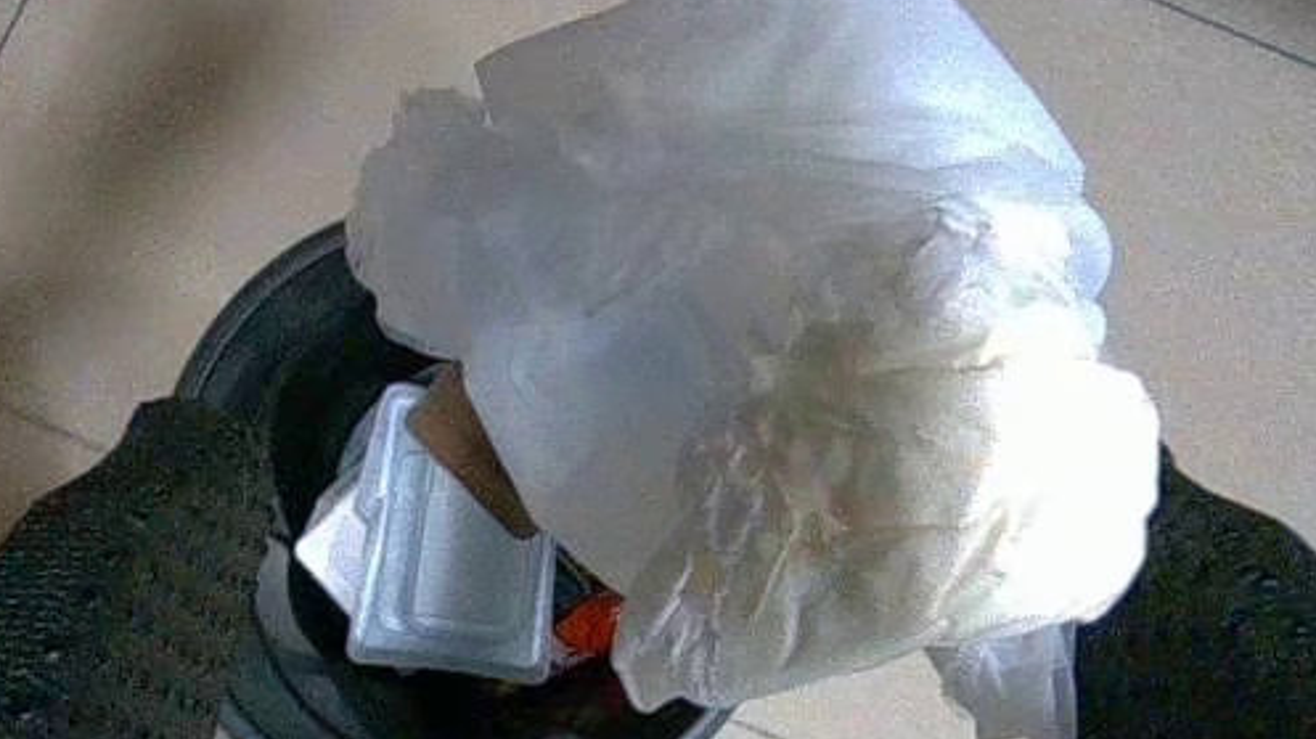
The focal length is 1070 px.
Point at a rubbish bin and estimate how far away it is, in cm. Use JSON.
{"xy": [250, 713], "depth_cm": 40.2}
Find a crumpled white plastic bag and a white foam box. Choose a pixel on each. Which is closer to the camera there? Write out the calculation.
Crumpled white plastic bag: at (769, 409), depth ≈ 7.2 cm
White foam box: at (451, 584), depth ≈ 54.7 cm
Depths: 7.2 < 54.7
Closer: crumpled white plastic bag
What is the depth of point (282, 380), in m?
0.484
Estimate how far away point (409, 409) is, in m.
0.558
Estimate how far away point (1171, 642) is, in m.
0.070
